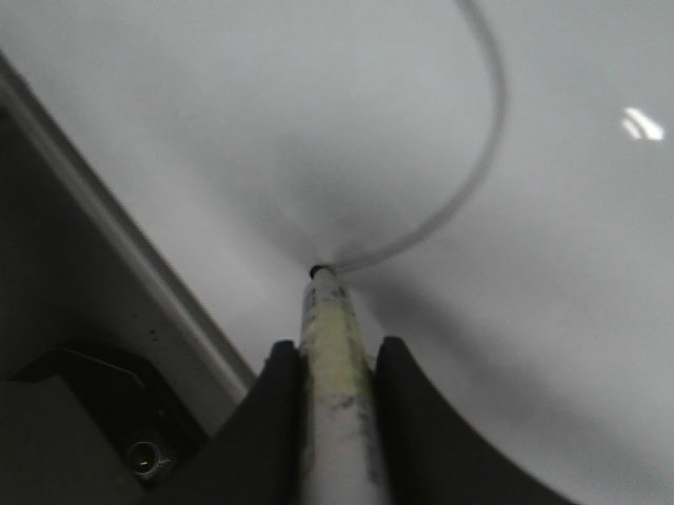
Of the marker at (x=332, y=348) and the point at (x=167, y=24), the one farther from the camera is the point at (x=167, y=24).
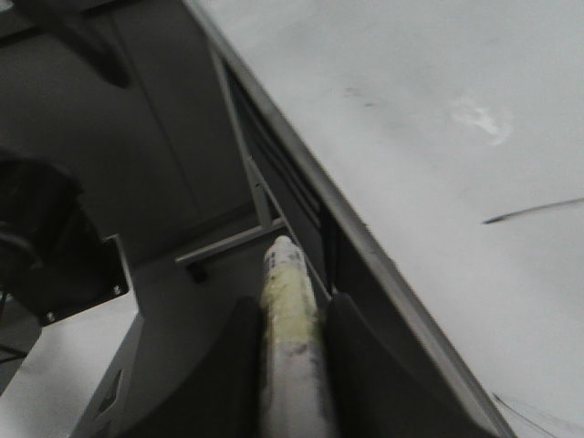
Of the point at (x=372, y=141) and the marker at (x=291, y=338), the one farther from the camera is the point at (x=372, y=141).
